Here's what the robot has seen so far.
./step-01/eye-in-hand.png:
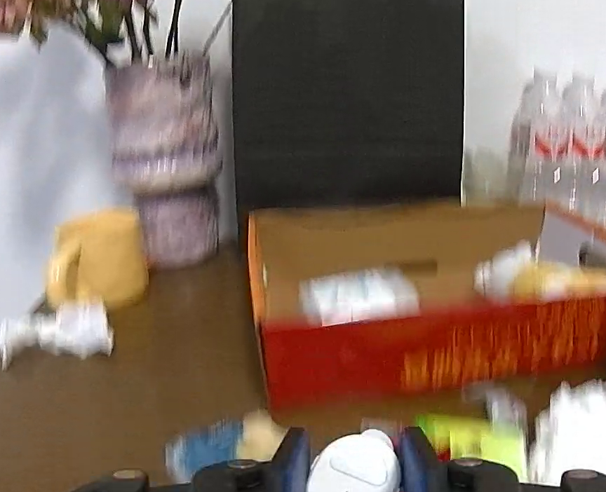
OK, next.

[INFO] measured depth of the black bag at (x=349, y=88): 55.1 centimeters
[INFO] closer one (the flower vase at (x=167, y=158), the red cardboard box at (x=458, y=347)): the red cardboard box
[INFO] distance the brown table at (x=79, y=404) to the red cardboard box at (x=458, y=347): 27.4 centimeters
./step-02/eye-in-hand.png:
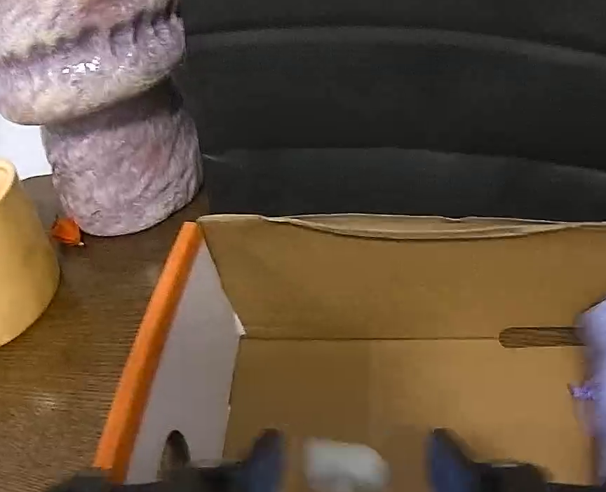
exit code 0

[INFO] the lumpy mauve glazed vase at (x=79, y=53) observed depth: 24.5 centimeters
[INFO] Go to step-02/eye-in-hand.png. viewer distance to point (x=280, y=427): 21.1 centimeters
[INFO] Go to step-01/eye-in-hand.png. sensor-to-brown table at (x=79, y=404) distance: 35.3 centimeters
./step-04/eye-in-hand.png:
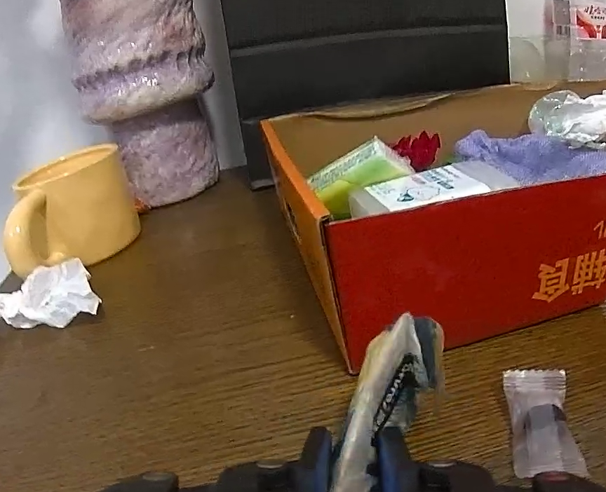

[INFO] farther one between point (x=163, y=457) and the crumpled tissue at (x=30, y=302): the crumpled tissue at (x=30, y=302)
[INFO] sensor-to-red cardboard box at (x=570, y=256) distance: 20.7 centimeters
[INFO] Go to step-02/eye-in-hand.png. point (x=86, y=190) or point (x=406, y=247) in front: point (x=406, y=247)
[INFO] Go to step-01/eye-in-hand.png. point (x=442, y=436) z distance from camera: 26.5 centimeters
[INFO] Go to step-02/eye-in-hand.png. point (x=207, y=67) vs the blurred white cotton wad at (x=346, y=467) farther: point (x=207, y=67)
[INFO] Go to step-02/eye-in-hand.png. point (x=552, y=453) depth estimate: 18.8 centimeters
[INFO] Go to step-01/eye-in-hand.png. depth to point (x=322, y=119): 56.0 centimeters
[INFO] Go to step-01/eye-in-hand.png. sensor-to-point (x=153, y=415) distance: 33.8 centimeters
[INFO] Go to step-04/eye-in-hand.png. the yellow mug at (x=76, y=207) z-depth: 37.2 centimeters
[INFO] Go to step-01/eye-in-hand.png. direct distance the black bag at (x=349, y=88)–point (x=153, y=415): 38.8 centimeters
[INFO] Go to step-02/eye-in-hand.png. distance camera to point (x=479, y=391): 21.5 centimeters
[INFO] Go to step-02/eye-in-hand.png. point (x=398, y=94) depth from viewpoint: 23.8 centimeters
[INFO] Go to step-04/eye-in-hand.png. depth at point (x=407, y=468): 10.2 centimeters
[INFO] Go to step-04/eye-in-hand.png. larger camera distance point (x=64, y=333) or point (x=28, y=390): point (x=64, y=333)
